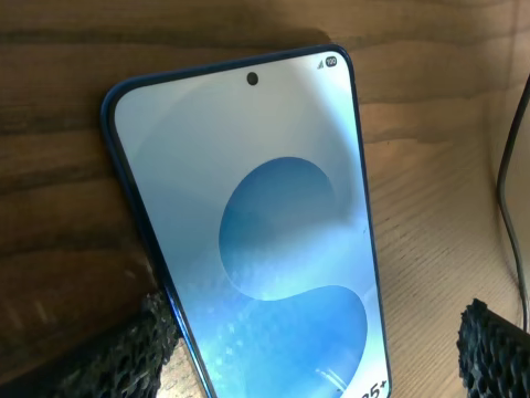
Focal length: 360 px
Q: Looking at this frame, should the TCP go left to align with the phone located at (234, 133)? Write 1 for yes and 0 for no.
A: 1
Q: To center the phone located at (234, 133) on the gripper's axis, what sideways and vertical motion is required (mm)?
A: 20 mm left and 47 mm up
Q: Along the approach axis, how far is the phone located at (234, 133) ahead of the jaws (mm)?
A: 19 mm
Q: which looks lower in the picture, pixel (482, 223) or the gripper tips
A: the gripper tips
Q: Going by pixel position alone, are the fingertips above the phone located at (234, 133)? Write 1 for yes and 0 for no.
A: 0
